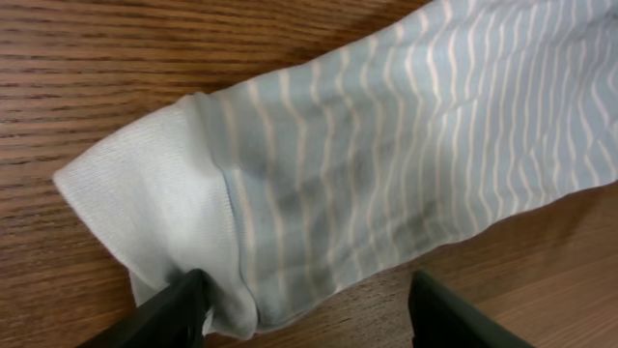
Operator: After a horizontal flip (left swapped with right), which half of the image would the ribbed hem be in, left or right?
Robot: Right.
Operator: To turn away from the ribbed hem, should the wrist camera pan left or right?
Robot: Right.
